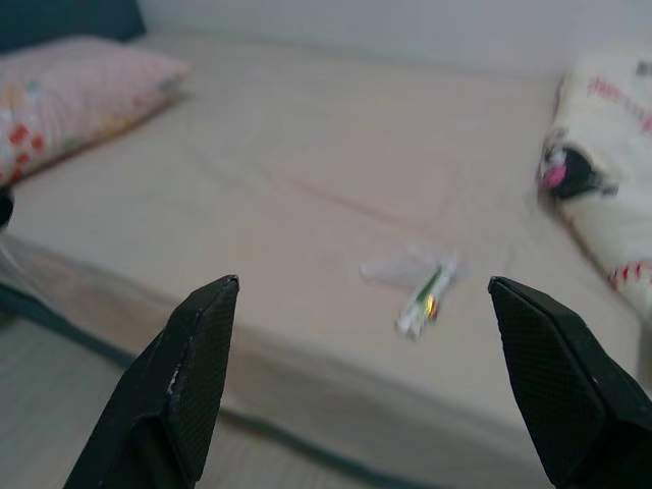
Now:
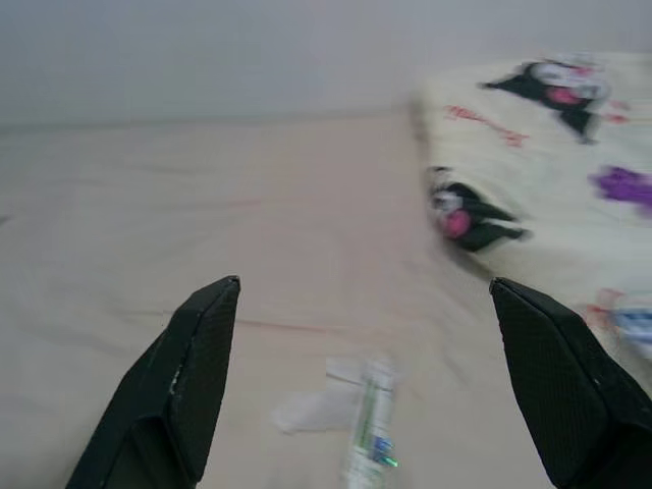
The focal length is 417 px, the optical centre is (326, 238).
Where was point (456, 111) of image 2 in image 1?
[597, 85]
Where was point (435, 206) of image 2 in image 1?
[542, 160]
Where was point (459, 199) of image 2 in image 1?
[565, 157]
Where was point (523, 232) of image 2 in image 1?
[611, 191]
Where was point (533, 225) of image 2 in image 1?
[621, 187]
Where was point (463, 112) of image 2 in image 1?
[603, 87]
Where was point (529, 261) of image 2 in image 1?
[607, 214]
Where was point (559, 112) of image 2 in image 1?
out of view
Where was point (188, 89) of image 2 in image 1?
[357, 22]
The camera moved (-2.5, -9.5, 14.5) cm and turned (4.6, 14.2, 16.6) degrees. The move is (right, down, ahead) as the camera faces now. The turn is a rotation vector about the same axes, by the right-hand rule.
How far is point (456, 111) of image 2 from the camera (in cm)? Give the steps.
Match in image 1: (597, 85)
Lens distortion: small
Without the rotation = (597, 85) rotated by (-4.6, -14.2, -16.6) degrees = (423, 87)
Shift in x = 423 − 456 = -33 px
Pixels from centre = 423 − 326 = 97 px
Depth = (focal length × move right − pixels from centre × move ahead) ÷ shift = (417 × (-2.5) − 97 × 14.5) ÷ (-33) = (-1042.5 − 1406.5) ÷ (-33) = -2449 ÷ (-33) = 74.2 cm
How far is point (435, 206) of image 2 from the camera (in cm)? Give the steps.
Match in image 1: (542, 160)
Lens distortion: small
Without the rotation = (542, 160) rotated by (-4.6, -14.2, -16.6) degrees = (400, 160)
Shift in y = 160 − 206 = -46 px
Pixels from centre = 160 − 238 = -78 px
Depth = (focal length × move down − pixels from centre × move ahead) ÷ shift = (417 × (-9.5) − (-78) × 14.5) ÷ (-46) = (-3961.5 − (-1131)) ÷ (-46) = -2830.5 ÷ (-46) = 61.5 cm
